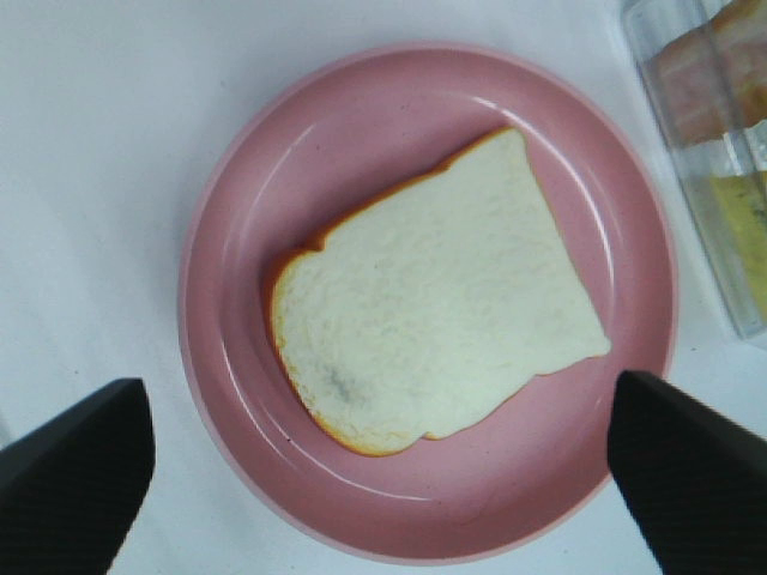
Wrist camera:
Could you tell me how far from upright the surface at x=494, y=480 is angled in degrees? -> around 66 degrees
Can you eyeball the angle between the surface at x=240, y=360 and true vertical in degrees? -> around 59 degrees
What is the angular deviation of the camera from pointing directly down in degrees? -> around 12 degrees
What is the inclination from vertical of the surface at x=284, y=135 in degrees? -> around 39 degrees
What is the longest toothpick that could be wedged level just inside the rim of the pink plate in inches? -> around 8 inches
